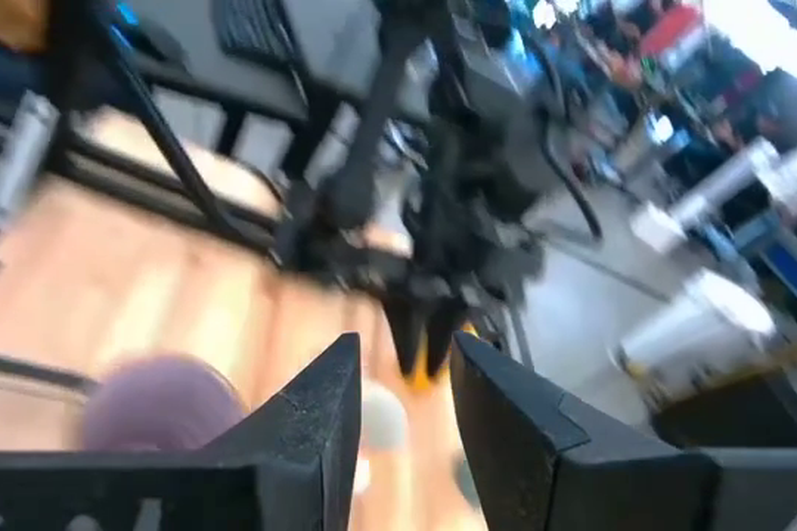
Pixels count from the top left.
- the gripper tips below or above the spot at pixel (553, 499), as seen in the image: Above.
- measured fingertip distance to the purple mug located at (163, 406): 8.0 inches.
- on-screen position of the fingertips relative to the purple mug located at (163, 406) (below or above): Above.
